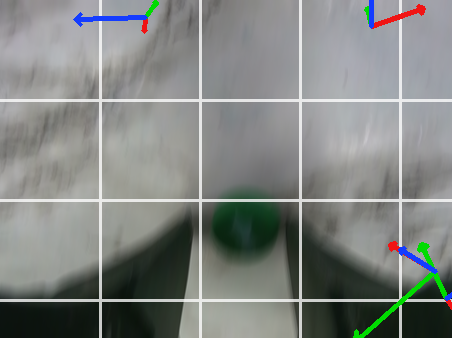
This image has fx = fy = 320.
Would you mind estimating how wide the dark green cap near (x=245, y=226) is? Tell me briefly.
Just about 3.1cm.

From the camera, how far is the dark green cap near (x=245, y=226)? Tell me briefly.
Looks like 14.5cm.

